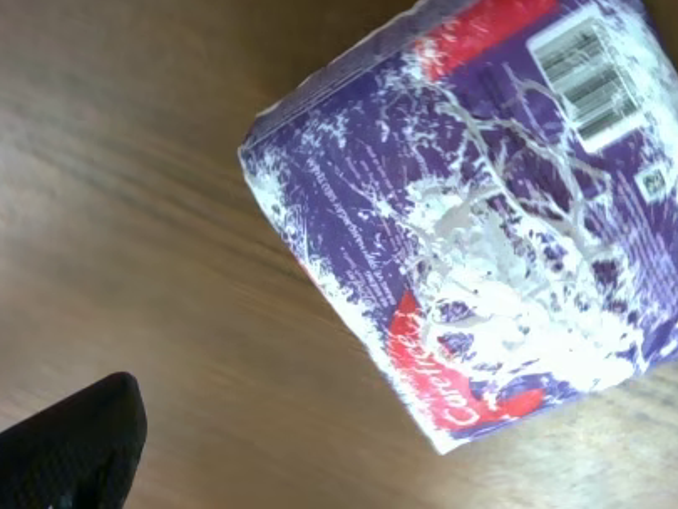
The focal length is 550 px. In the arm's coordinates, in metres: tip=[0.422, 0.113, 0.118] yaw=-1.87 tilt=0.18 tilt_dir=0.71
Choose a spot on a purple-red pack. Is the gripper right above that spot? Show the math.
Purple-red pack: at (487, 181)
Where the gripper would land: (444, 264)
Error right in the image ≈ 0.011 m
Error up in the image ≈ 0.023 m
Image right, in the arm's axes = (cos(yaw), sin(yaw)) = (cos(-1.87), sin(-1.87)) = (-0.295, -0.956)
Image up, in the arm's axes = (-sin(yaw), cos(yaw)) = (0.956, -0.295)
Move = error right × image right + error up × image up = 0.011 × (-0.295, -0.956) + 0.023 × (0.956, -0.295) = (0.019, -0.017) m
New position = tip + move = (0.422, 0.113) + (0.019, -0.017) = (0.441, 0.096) m
Length of the move = √(0.019² + (-0.017)²) = 0.025 m
Lined up (within 0.02 m)? 0.025 ≥ 0.02, so no
